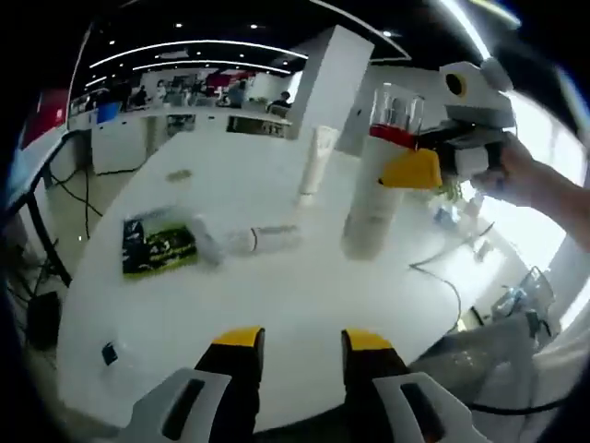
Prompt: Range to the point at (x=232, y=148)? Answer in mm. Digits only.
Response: 676

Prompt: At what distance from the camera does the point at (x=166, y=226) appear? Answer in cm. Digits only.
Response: 26.3

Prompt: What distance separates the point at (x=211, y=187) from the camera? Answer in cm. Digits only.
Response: 39.9

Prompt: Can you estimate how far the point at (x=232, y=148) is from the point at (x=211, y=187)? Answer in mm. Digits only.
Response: 378

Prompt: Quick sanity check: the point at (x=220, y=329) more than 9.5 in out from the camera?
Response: Nope.

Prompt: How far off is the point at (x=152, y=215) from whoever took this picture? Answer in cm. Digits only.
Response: 27.2

